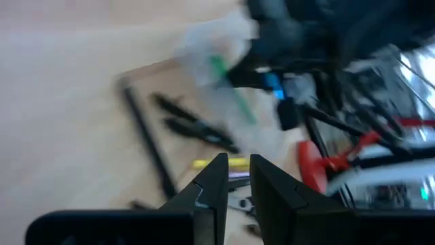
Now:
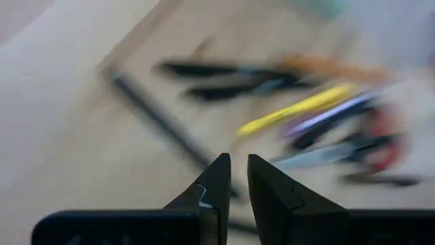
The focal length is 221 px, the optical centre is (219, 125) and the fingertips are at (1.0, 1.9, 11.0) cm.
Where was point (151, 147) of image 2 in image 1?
[134, 150]
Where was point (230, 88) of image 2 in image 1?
[191, 130]
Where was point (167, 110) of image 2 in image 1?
[150, 125]
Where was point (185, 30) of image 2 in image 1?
[172, 83]
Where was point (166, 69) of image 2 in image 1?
[156, 99]
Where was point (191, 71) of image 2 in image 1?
[170, 109]
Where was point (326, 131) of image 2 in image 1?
[241, 186]
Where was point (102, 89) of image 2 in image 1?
[113, 90]
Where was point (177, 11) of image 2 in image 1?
[170, 71]
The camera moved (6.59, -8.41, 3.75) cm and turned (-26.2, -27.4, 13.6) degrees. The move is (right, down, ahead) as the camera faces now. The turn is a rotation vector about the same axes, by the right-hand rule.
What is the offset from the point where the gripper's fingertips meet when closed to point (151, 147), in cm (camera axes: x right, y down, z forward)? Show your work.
Match in image 1: (134, 150)
Lens distortion: small
Corrected for the turn = (134, 150) rotated by (26.2, 27.4, -13.6) degrees = (239, 53)
Shift in y = 53 - 147 = -94 px
Pixels from centre = 53 - 125 = -72 px
Depth = (focal length × move down - pixels from centre × move ahead) / shift = (221 × (-8.41) - (-72) × 3.75) / (-94) = (-1858.61 - (-270)) / (-94) = -1588.61 / (-94) = 16.9 cm
Right of the camera = (x - centre x) × depth / focal length = (151 - 219) × 16.9 / 221 = -5.2 cm
Down from the camera = (y - centre y) × depth / focal length = (147 - 125) × 16.9 / 221 = 1.7 cm
Offset = (right, down, depth) - fingertips = (-5.2, 1.7, 16.9) - (1.0, 1.9, 11.0) = (-6.2, -0.2, 5.9) cm
Is that point where the fingertips would close? no
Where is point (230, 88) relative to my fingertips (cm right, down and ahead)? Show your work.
Match in image 1: (191, 130)
Lens distortion: small
Corrected for the turn = (191, 130) rotated by (26.2, 27.4, -13.6) degrees = (292, 12)
Shift in y = 12 - 88 = -76 px
Pixels from centre = 12 - 125 = -113 px
Depth = (focal length × move down - pixels from centre × move ahead) / shift = (221 × (-8.41) - (-113) × 3.75) / (-76) = (-1858.61 - (-423.75)) / (-76) = -1434.86 / (-76) = 18.9 cm
Right of the camera = (x - centre x) × depth / focal length = (230 - 219) × 18.9 / 221 = 0.9 cm
Down from the camera = (y - centre y) × depth / focal length = (88 - 125) × 18.9 / 221 = -3.2 cm
Offset = (right, down, depth) - fingertips = (0.9, -3.2, 18.9) - (1.0, 1.9, 11.0) = (-0.1, -5.1, 7.9) cm
Is that point where the fingertips would close? no
